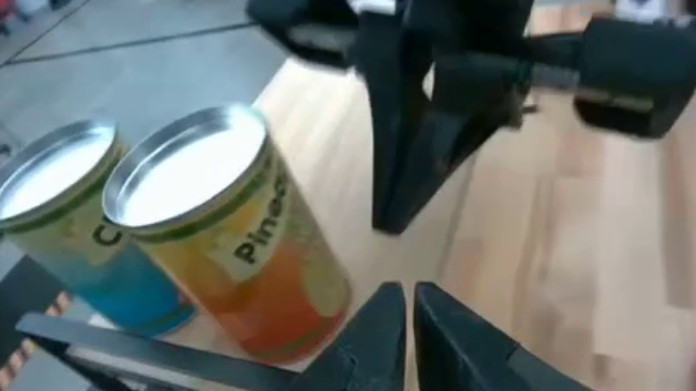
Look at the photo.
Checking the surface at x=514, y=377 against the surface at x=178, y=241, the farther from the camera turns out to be the surface at x=178, y=241.
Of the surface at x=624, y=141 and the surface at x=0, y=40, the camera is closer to the surface at x=624, y=141.
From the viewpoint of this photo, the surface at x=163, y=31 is 358.6 cm away.
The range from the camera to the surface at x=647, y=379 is 30.4 cm.
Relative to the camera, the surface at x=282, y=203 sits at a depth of 19.6 cm.
